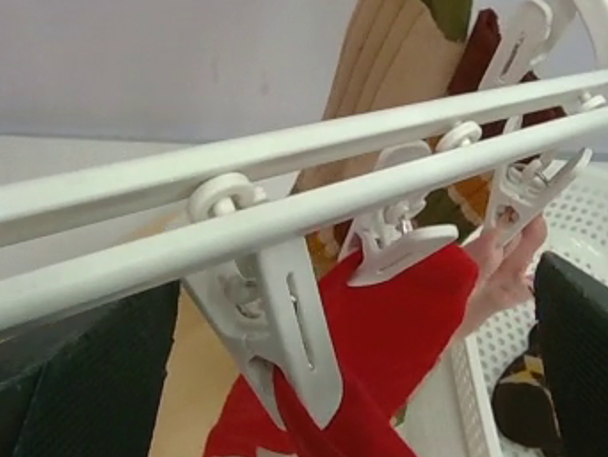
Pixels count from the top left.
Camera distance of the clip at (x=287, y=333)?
Looks like 14.8 cm.
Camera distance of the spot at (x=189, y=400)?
Looks like 53.0 cm.
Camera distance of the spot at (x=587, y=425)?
Looks like 11.1 cm.
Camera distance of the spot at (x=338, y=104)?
Looks like 40.0 cm.
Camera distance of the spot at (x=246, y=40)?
Looks like 63.7 cm.
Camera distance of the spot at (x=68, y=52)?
Looks like 62.2 cm.
